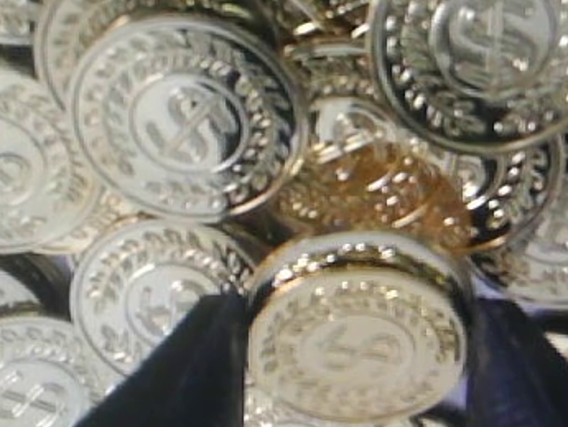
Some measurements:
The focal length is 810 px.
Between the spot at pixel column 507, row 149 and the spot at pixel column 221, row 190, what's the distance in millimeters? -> roughly 43 mm
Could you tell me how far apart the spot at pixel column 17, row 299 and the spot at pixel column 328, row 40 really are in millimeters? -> roughly 70 mm
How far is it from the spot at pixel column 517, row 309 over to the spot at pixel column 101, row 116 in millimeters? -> roughly 65 mm
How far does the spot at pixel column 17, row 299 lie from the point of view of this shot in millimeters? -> roughly 142 mm
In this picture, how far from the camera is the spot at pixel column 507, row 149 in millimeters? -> roughly 114 mm
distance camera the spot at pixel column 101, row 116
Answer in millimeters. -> roughly 119 mm
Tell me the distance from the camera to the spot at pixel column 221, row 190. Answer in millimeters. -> roughly 124 mm
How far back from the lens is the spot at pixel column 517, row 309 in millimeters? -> roughly 111 mm
